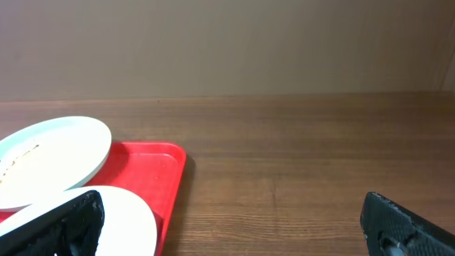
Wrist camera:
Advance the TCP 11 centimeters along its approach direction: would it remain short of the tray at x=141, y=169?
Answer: Yes.
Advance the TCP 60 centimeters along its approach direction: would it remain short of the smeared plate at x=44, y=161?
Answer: No.
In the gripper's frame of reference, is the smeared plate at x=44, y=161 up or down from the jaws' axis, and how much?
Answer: In the gripper frame, the vertical correction needed to align with the smeared plate at x=44, y=161 is 17.5 centimeters down.
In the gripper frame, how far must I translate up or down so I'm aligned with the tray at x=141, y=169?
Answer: For the arm to point straight at the tray at x=141, y=169, its up/down shift in the gripper's own frame is 17.8 centimeters down.
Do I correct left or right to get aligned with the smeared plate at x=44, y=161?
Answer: Compared with the jaws, the smeared plate at x=44, y=161 is off to the left.
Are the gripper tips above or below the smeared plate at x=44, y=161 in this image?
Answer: In the image, the gripper tips are below the smeared plate at x=44, y=161.
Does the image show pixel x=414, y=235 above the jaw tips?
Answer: No.
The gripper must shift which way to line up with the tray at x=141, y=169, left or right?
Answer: To grasp the tray at x=141, y=169, the jaws have to slide left.
